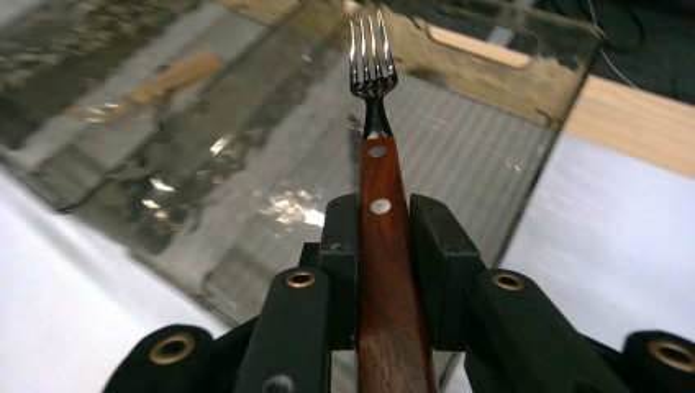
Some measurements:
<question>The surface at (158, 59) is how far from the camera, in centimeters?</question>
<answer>I'd say 34.5 cm.</answer>
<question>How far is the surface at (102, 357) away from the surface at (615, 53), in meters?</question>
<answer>Around 1.482 m, point to point.</answer>
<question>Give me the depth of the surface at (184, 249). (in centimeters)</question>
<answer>Somewhere near 25.1 cm.</answer>
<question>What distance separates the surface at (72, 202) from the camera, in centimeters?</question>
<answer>The surface at (72, 202) sits about 27.4 cm away.</answer>
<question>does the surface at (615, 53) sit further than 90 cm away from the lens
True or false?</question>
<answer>true</answer>
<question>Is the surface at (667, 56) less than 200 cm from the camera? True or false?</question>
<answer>true</answer>
